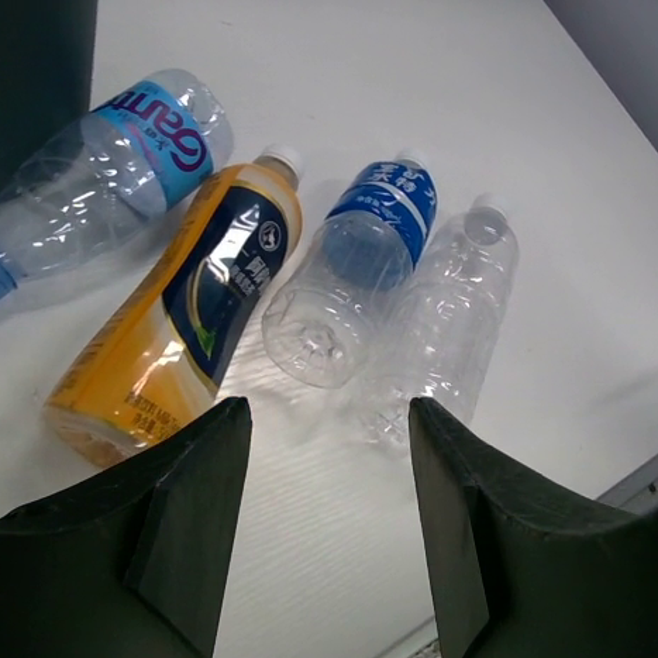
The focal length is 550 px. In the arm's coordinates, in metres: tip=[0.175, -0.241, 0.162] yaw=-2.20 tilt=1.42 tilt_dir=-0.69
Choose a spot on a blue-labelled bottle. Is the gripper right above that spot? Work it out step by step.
Blue-labelled bottle: at (130, 158)
Where the gripper would land: (223, 523)
Offset right in the picture ≈ -0.077 m
Offset up in the picture ≈ 0.163 m
Picture right, in the arm's axes = (cos(yaw), sin(yaw)) = (cos(-2.20), sin(-2.20)) = (-0.589, -0.808)
Picture up, in the arm's axes = (-sin(yaw), cos(yaw)) = (0.808, -0.589)
Move = offset right × picture right + offset up × picture up = -0.077 × (-0.589, -0.808) + 0.163 × (0.808, -0.589) = (0.177, -0.034) m
Goal = tip + move = (0.175, -0.241) + (0.177, -0.034) = (0.352, -0.275) m
Distance to move = √(0.177² + (-0.034)²) = 0.180 m
Lined up (within 0.02 m)? 0.180 ≥ 0.02, so no
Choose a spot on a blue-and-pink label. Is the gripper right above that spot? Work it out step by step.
Blue-and-pink label: at (162, 130)
Where the gripper would land: (223, 523)
Offset right in the picture ≈ -0.065 m
Offset up in the picture ≈ 0.181 m
Picture right, in the arm's axes = (cos(yaw), sin(yaw)) = (cos(-2.20), sin(-2.20)) = (-0.589, -0.808)
Picture up, in the arm's axes = (-sin(yaw), cos(yaw)) = (0.808, -0.589)
Move = offset right × picture right + offset up × picture up = -0.065 × (-0.589, -0.808) + 0.181 × (0.808, -0.589) = (0.185, -0.054) m
Goal = tip + move = (0.175, -0.241) + (0.185, -0.054) = (0.360, -0.295) m
Distance to move = √(0.185² + (-0.054)²) = 0.193 m
Lined up (within 0.02 m)? 0.193 ≥ 0.02, so no
